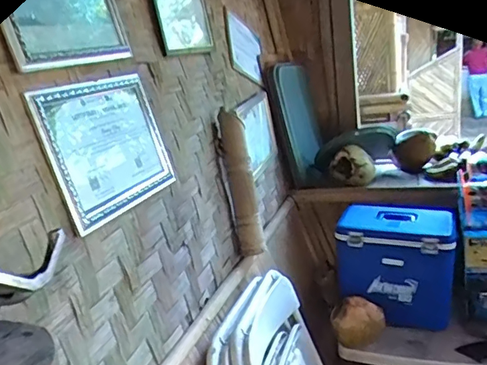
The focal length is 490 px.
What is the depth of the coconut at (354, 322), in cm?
153.7
